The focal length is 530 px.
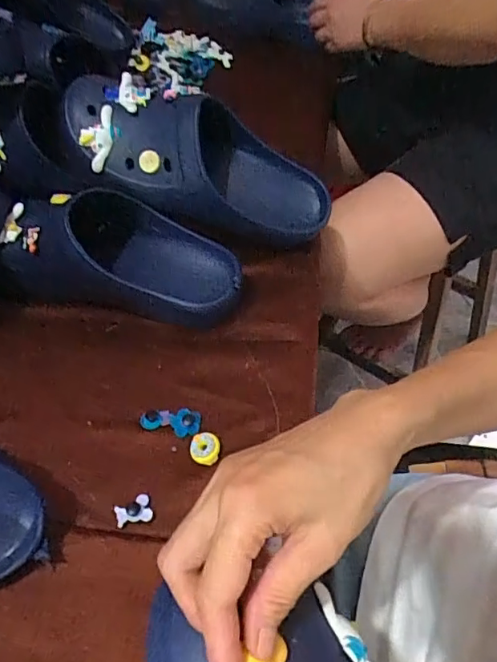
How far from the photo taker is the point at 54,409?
1.529 feet

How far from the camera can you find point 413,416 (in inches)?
10.50

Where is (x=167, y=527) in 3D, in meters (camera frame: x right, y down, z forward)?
(-0.060, 0.144, 0.389)

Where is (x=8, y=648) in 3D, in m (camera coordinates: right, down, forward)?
(-0.155, 0.205, 0.342)

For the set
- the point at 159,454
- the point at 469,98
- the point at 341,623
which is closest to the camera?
the point at 341,623

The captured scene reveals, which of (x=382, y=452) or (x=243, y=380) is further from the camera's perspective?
(x=243, y=380)

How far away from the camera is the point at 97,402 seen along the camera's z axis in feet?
1.527

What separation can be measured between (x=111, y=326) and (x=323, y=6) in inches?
24.00

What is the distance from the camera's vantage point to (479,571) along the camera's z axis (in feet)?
1.432

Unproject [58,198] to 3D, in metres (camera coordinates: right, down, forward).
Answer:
(-0.199, -0.139, 0.556)

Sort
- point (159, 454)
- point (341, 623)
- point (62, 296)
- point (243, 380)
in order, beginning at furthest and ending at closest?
1. point (62, 296)
2. point (243, 380)
3. point (159, 454)
4. point (341, 623)

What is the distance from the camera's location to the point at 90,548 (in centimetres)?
37.9

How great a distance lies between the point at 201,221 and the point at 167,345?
13.7cm

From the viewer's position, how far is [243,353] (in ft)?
1.605

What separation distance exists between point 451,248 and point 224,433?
444mm

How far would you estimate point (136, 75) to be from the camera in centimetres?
88.3

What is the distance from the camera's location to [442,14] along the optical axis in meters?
0.703

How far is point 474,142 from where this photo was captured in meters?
0.663

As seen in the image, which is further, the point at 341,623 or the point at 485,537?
the point at 485,537

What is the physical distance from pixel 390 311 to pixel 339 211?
0.182 meters

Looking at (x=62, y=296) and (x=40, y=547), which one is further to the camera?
(x=62, y=296)

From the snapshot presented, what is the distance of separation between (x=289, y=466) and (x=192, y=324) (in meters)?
0.284

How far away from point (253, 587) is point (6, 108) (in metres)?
0.518
